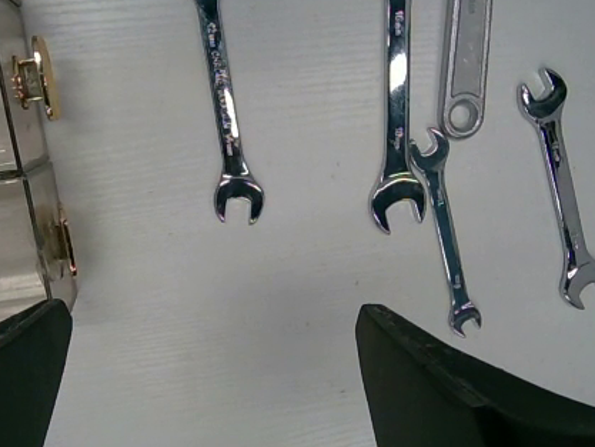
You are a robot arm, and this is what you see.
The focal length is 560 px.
If this image had been mistakenly mirrored left-to-right, on which side of the stubby open-end wrench at pixel (236, 183) would the small wrench at pixel (461, 104) appear, left or right?
Options: right | left
left
Suppose wrapping paper unrolled sideways across the frame reached the stubby open-end wrench at pixel (236, 183) first and the small wrench at pixel (461, 104) second. Which edge, left or right, did it start at?
Options: right | left
left
Sweeping a ruler's edge top-to-bottom across the picture, which object does it meet first, the small wrench at pixel (461, 104) or the stubby open-end wrench at pixel (236, 183)?
Options: the stubby open-end wrench | the small wrench
the small wrench
